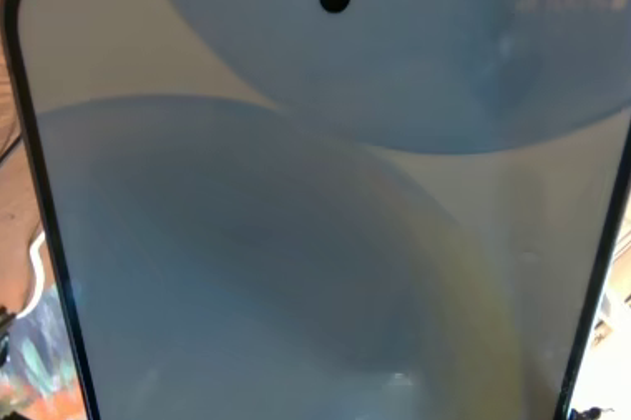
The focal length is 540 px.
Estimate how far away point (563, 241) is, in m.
0.072
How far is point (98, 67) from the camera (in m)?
0.066
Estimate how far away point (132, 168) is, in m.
0.071
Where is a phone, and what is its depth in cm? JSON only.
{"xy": [332, 135], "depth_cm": 6.8}
